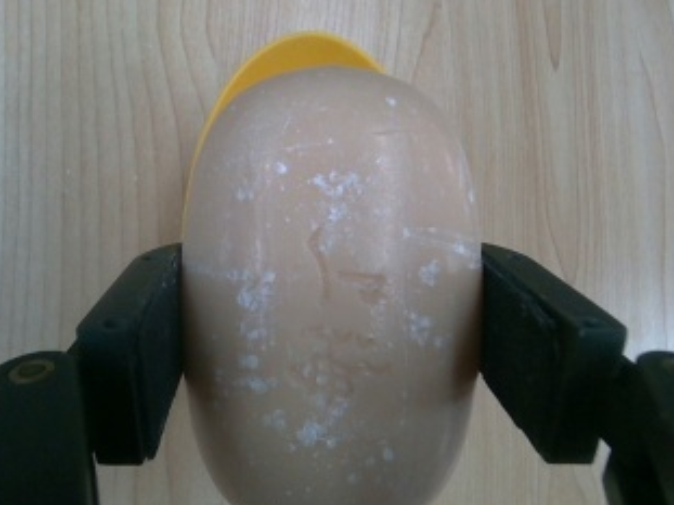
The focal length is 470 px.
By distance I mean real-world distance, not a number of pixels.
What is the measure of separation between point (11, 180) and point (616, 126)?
0.842ft

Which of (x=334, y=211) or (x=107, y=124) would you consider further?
(x=107, y=124)

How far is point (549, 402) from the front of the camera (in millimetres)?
70

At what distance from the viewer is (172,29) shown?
0.576 feet

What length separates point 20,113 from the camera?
159mm

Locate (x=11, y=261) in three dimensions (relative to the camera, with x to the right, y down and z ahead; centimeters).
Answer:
(-11.5, 0.3, 15.5)

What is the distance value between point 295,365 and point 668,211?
0.234 m

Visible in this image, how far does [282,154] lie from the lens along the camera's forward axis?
0.069 m

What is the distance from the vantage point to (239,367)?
0.068 meters

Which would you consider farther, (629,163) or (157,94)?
(629,163)

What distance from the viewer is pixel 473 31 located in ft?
0.696

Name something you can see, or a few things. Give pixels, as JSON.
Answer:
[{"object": "yellow bowl", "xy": [293, 50]}]

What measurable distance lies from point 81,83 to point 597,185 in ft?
0.728

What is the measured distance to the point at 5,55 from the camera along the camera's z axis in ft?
0.520

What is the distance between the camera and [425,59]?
0.671 ft

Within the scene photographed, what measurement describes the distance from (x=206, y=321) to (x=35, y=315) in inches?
4.79

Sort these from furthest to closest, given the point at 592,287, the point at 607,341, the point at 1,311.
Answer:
1. the point at 592,287
2. the point at 1,311
3. the point at 607,341

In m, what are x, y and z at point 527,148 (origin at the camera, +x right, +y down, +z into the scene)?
(0.083, -0.046, 0.216)
